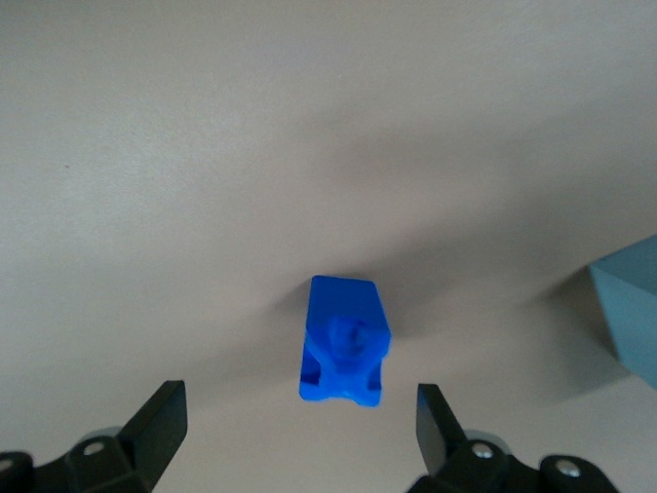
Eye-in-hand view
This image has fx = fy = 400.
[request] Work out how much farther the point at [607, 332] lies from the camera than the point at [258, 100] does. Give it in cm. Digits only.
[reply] 4.1
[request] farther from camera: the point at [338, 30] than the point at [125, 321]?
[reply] No
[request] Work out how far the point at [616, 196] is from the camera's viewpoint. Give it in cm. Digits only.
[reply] 27.0
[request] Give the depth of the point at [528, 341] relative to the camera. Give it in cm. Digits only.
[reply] 29.6
